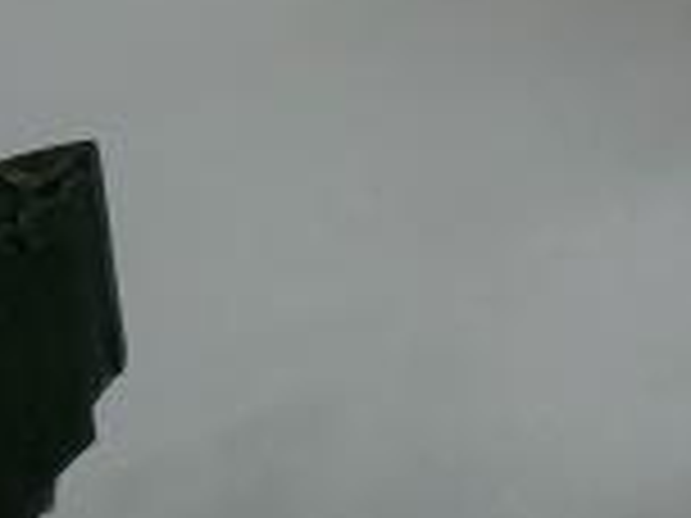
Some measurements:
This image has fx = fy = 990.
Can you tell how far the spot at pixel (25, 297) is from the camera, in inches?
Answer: The camera sees the spot at pixel (25, 297) at a depth of 3 in.
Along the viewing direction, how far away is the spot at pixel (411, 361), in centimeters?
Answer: Measured from the camera, the spot at pixel (411, 361) is 19 cm away.
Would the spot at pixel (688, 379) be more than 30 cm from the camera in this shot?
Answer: No
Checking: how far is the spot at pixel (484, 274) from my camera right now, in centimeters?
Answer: The spot at pixel (484, 274) lies at roughly 20 cm from the camera.
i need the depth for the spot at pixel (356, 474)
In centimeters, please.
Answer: The z-distance from the camera to the spot at pixel (356, 474) is 17 cm.
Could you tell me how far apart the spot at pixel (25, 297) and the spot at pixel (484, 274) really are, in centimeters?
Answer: Going straight from the spot at pixel (25, 297) to the spot at pixel (484, 274) covers 14 cm.
